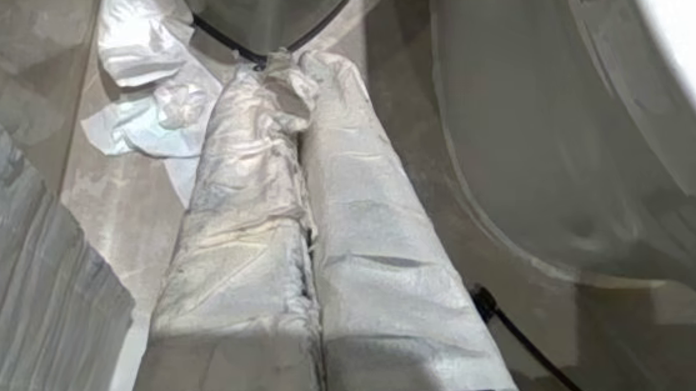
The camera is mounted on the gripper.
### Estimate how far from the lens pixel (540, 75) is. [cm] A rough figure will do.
59 cm

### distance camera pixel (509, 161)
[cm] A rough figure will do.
67 cm

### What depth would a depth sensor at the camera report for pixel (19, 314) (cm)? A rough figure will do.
30 cm

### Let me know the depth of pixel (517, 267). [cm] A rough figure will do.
73 cm

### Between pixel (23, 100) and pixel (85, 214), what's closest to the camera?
Pixel (23, 100)

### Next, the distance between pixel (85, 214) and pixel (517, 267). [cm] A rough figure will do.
38 cm

